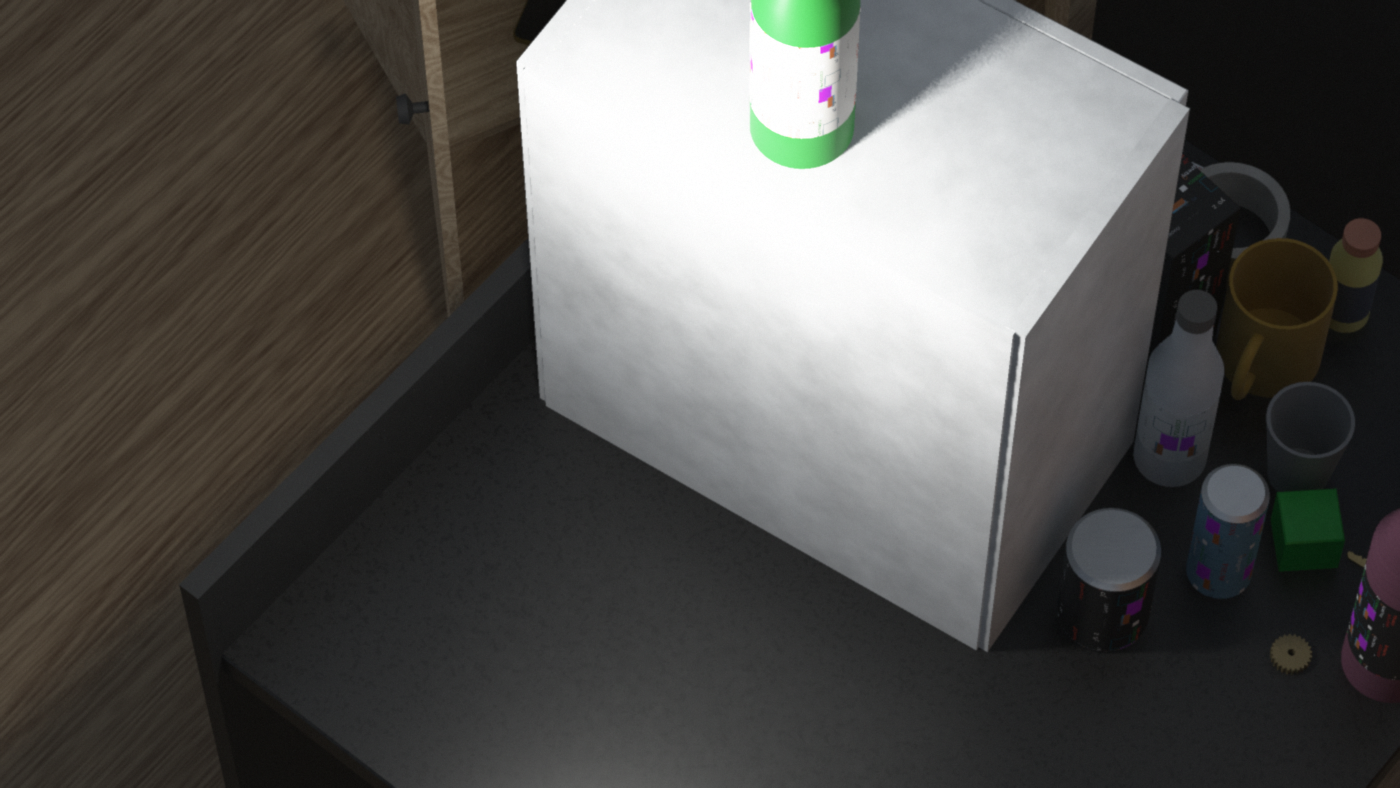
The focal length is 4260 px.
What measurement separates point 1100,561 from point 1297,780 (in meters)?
0.23

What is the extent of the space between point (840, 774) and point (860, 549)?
0.18 m

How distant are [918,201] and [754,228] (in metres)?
0.12

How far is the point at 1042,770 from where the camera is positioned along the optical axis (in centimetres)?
334.9

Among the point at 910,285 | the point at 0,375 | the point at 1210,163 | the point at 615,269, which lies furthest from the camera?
the point at 0,375

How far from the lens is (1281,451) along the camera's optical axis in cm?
340.5

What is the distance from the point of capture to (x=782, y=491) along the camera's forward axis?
3387mm

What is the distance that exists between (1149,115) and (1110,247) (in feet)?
0.33

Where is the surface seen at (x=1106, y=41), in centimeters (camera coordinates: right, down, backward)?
(41.4, -35.9, -433.6)

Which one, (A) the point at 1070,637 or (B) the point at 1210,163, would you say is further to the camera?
(B) the point at 1210,163

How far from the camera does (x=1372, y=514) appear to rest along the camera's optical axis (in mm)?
3465

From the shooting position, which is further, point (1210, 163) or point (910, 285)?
point (1210, 163)

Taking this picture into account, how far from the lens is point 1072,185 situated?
3.05 m

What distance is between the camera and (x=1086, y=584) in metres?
3.32

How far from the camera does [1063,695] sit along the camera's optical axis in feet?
11.10

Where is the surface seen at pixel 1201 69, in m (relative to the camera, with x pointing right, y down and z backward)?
(0.501, -0.324, -4.253)

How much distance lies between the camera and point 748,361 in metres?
3.25
